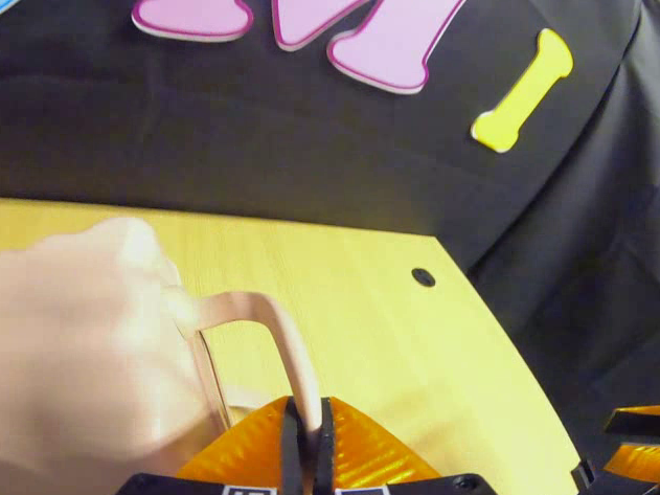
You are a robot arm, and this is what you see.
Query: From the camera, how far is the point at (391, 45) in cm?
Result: about 31.3 cm
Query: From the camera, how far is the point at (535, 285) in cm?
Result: about 84.4 cm
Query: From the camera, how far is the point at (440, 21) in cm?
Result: about 29.5 cm
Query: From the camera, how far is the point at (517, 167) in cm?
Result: about 60.8 cm
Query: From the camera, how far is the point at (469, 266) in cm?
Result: about 90.2 cm
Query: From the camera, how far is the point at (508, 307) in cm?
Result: about 90.9 cm
